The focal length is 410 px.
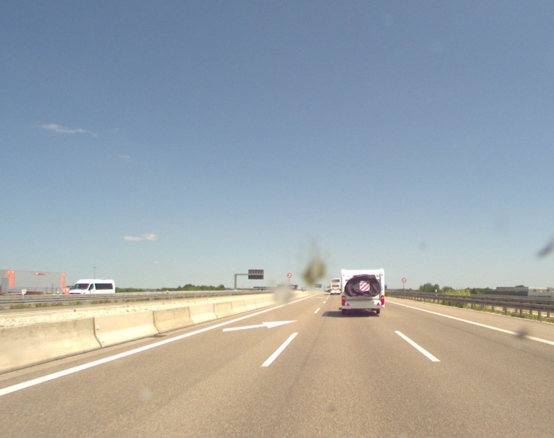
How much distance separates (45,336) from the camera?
9.66 meters

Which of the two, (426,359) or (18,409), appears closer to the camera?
(18,409)

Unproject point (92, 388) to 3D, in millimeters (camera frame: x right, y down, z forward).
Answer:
(-2857, 2647, 6670)

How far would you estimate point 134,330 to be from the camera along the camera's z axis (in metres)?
13.4

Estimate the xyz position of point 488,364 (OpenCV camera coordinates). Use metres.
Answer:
(4.07, 2.73, 7.20)

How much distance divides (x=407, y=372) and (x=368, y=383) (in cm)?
118

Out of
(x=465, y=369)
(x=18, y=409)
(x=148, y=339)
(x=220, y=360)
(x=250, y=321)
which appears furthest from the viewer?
(x=250, y=321)

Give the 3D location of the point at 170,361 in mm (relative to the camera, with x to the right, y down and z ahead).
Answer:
(-2232, 2994, 8865)

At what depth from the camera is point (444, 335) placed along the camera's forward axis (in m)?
12.1

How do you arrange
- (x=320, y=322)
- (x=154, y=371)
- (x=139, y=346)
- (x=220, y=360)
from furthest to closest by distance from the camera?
(x=320, y=322), (x=139, y=346), (x=220, y=360), (x=154, y=371)

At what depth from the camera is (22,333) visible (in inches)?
355

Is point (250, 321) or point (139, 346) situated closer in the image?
point (139, 346)

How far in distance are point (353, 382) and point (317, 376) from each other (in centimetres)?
82

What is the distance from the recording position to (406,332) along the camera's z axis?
13.1 meters

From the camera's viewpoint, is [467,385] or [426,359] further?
[426,359]

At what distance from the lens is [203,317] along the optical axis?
772 inches

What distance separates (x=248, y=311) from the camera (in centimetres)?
2816

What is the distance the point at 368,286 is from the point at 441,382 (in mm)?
13873

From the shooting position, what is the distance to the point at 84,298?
1691 inches

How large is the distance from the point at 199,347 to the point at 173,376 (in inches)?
147

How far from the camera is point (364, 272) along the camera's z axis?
20.4 m

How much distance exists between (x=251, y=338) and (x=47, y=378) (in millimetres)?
6002

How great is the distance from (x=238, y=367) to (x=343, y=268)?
1335cm
